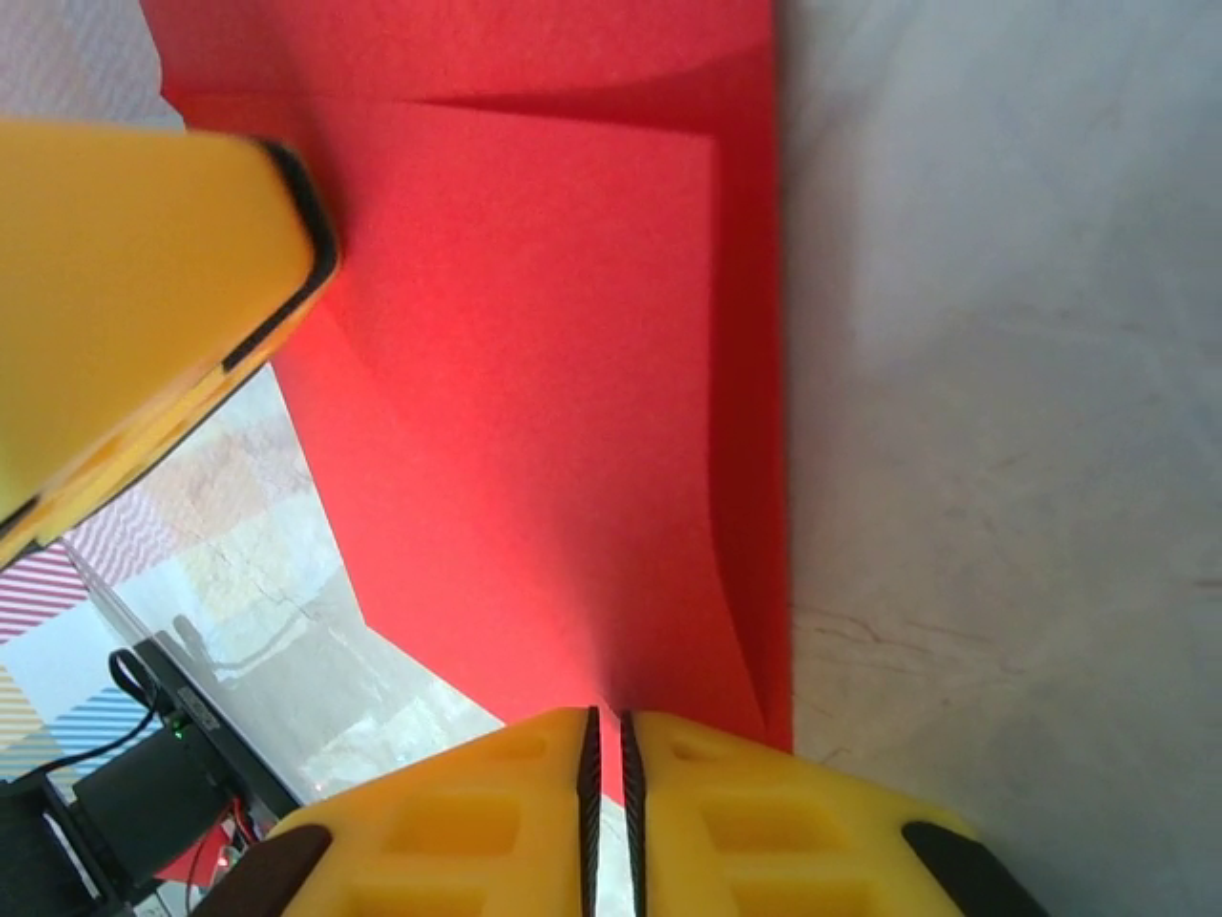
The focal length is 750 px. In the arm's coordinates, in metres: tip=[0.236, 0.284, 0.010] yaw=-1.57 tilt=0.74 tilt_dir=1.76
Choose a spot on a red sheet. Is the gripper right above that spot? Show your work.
Red sheet: at (531, 373)
Where the gripper would land: (623, 734)
Offset right in the picture ~ -0.010 m
Offset up in the picture ~ 0.048 m
Picture right, in the arm's axes = (cos(yaw), sin(yaw)) = (cos(-1.57), sin(-1.57)) = (0.001, -1.000)
Picture up, in the arm's axes = (-sin(yaw), cos(yaw)) = (1.000, 0.001)
Move = offset right * picture right + offset up * picture up = -0.010 * (0.001, -1.000) + 0.048 * (1.000, 0.001) = (0.048, 0.010) m
Target = tip + move = (0.236, 0.284) + (0.048, 0.010) = (0.284, 0.294) m
Distance to move = sqrt(0.048**2 + 0.010**2) = 0.049 m
Lined up (within 0.02 m)? 0.049 >= 0.02, so no
